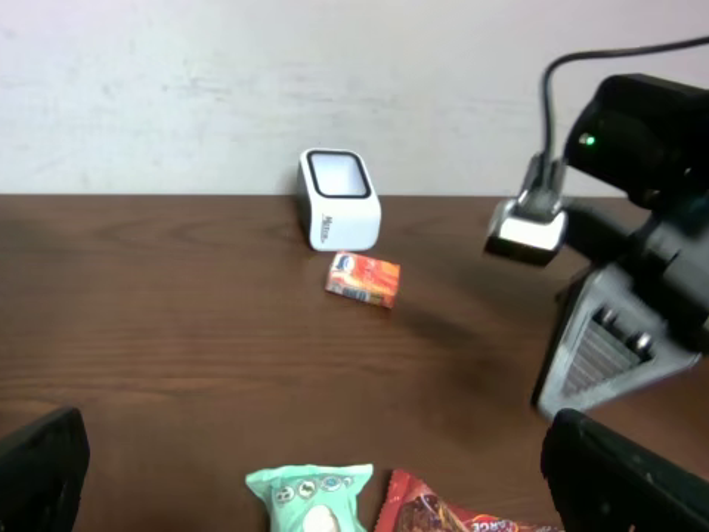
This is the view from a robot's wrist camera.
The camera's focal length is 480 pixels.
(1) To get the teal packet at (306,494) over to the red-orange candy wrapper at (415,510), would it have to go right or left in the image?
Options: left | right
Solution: right
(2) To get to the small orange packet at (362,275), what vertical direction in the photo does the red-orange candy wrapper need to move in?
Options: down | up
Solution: up
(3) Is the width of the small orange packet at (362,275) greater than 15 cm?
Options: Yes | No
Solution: No
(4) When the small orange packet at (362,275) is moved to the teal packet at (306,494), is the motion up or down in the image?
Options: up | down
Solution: down
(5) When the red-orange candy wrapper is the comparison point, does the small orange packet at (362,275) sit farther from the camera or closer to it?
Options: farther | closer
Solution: farther
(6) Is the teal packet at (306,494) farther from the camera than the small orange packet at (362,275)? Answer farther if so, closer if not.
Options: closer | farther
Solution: closer
